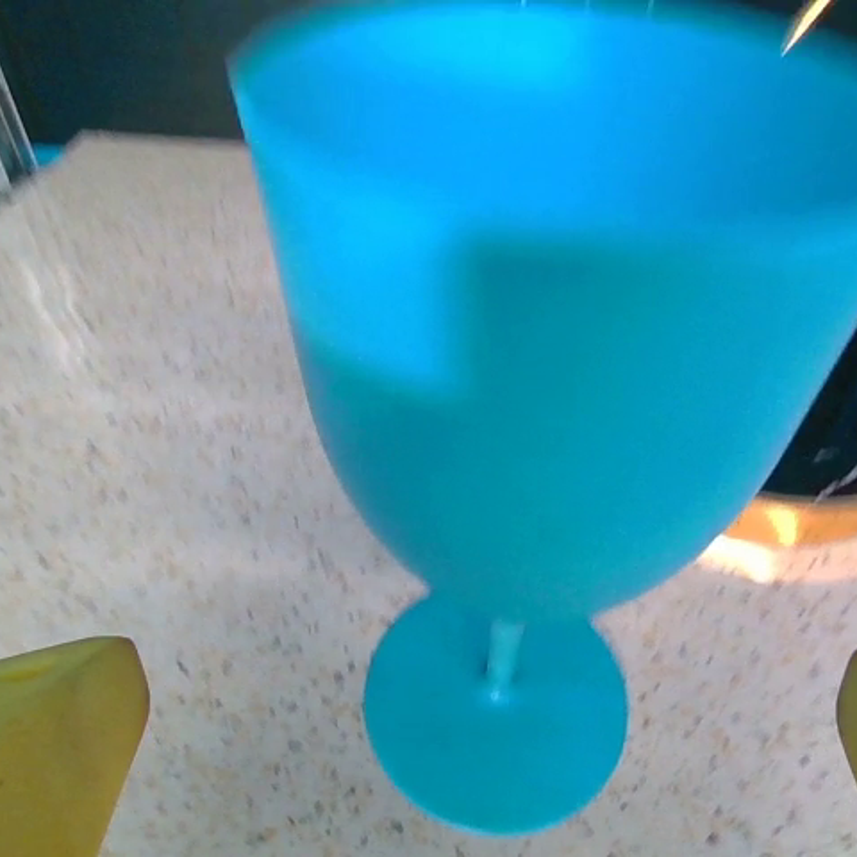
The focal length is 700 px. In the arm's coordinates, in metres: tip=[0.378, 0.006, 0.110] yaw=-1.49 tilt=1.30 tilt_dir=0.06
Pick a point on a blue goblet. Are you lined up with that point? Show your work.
Blue goblet: pixel (588, 357)
Going straight down, the gripper lands: below the image
Error right in the image ≈ 0.006 m
Error up in the image ≈ 0.007 m
Image right, in the arm's axes = (cos(yaw), sin(yaw)) = (cos(-1.49), sin(-1.49)) = (0.081, -0.997)
Image up, in the arm's axes = (-sin(yaw), cos(yaw)) = (0.997, 0.081)
Move = error right × image right + error up × image up = 0.006 × (0.081, -0.997) + 0.007 × (0.997, 0.081) = (0.007, -0.005) m
Goal = tip + move = (0.378, 0.006) + (0.007, -0.005) = (0.385, 0.001) m
Length of the move = √(0.007² + (-0.005)²) = 0.009 m
Lined up (within 0.02 m)? 0.009 < 0.02, so yes
